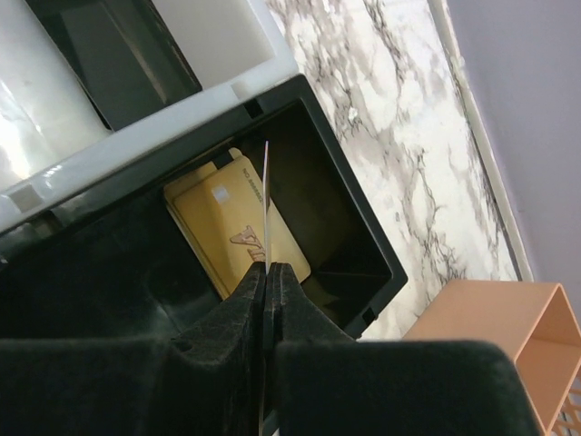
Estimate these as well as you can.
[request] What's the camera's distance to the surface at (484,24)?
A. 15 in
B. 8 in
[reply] A
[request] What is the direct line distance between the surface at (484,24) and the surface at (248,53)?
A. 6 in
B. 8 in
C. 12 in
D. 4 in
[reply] C
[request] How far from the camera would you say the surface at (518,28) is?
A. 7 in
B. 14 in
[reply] B
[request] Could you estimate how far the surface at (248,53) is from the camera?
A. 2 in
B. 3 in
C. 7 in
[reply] C
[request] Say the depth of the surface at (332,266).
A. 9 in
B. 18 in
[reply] A
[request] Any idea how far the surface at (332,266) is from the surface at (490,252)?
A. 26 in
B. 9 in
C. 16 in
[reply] B
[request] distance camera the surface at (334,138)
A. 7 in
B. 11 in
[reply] A
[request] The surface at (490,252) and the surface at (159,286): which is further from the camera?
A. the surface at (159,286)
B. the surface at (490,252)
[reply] B
